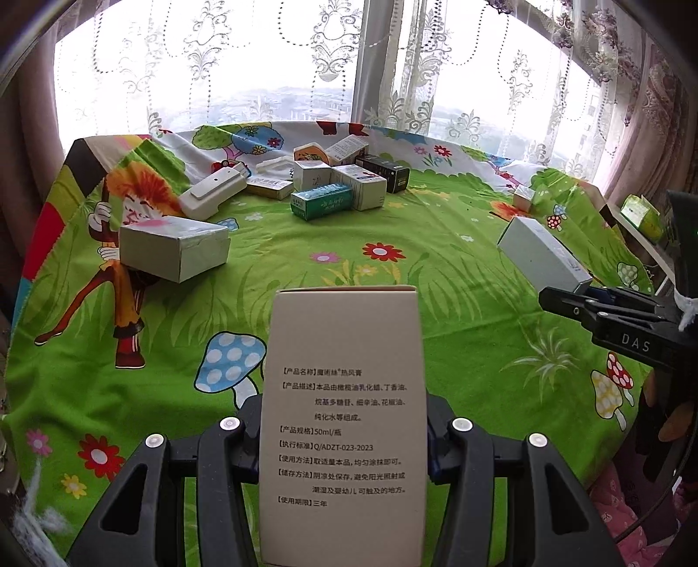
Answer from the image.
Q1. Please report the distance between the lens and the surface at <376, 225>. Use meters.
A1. About 0.298 m.

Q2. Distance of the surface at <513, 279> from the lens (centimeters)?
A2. About 25.5 cm.

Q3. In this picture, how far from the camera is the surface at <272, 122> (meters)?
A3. About 0.424 m.

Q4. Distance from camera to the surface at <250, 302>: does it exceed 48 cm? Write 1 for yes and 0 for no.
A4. 0

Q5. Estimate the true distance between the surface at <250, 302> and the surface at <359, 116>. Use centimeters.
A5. About 49.7 cm.

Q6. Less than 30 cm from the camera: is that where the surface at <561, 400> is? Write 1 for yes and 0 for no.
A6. 1

